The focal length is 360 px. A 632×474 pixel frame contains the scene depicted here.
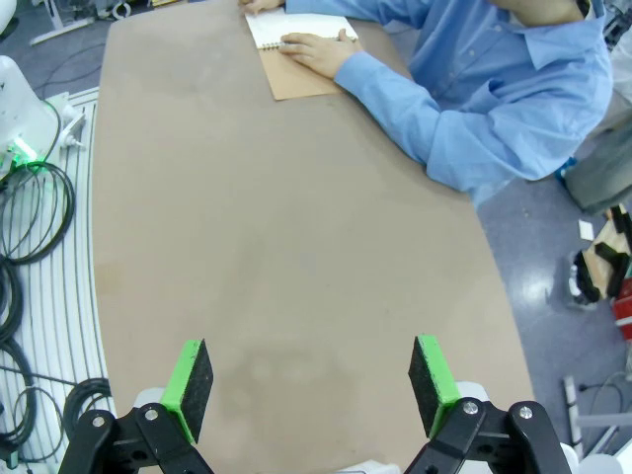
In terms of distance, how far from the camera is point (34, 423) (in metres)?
0.452

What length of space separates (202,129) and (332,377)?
0.417 metres

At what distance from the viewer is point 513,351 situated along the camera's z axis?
488 millimetres

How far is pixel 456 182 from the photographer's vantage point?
53.4cm

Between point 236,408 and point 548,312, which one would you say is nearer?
point 236,408

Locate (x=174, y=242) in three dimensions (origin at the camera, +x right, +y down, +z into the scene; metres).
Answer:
(-0.195, -0.004, 0.468)

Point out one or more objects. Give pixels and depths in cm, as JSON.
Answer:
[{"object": "table", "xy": [248, 197], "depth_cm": 50.5}]

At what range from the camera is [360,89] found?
1.837 ft

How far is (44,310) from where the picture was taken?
1.737 feet

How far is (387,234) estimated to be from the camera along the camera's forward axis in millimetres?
518

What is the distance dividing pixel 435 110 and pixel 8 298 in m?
0.872

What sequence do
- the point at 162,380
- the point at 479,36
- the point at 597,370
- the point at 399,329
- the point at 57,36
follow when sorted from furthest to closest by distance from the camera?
1. the point at 57,36
2. the point at 597,370
3. the point at 479,36
4. the point at 399,329
5. the point at 162,380

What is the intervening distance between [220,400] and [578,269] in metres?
1.825

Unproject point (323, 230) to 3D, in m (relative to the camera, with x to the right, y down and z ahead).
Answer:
(0.011, -0.021, 0.505)

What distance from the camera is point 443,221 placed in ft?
1.773

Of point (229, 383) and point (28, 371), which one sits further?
point (28, 371)

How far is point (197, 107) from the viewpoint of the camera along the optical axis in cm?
54.5

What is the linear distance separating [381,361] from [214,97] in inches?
19.37
